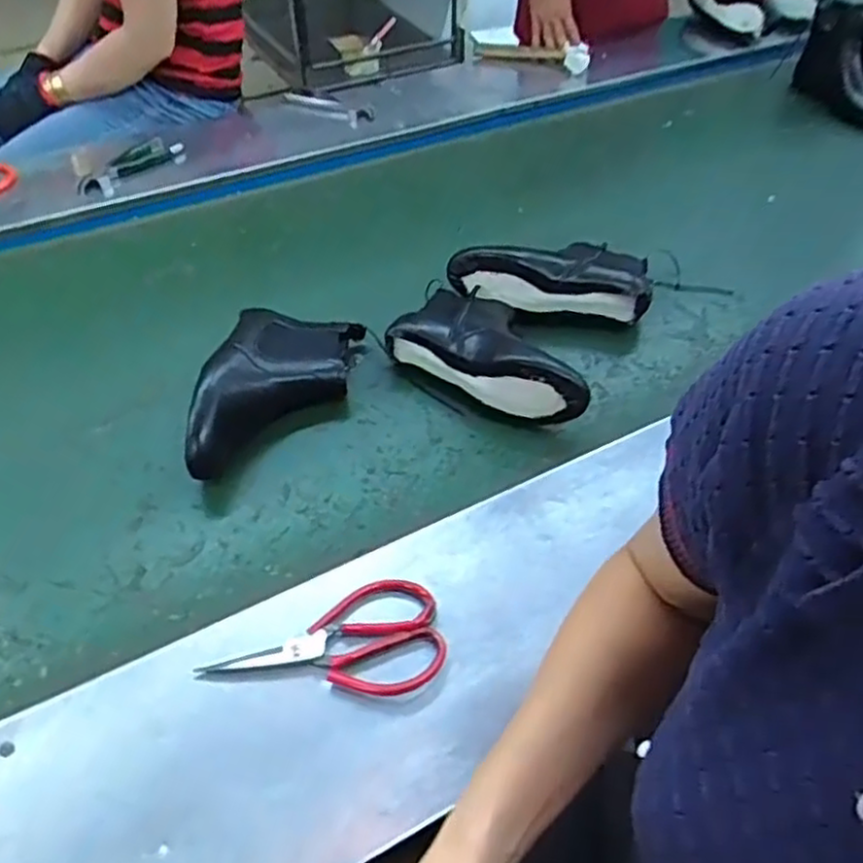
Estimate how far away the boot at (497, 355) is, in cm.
85.7
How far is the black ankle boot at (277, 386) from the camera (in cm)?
82.0
